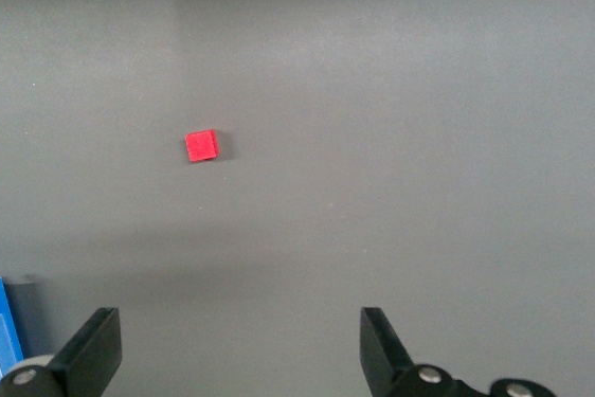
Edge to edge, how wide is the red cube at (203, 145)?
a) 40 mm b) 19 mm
a) 40 mm
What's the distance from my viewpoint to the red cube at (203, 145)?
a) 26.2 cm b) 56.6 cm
b) 56.6 cm
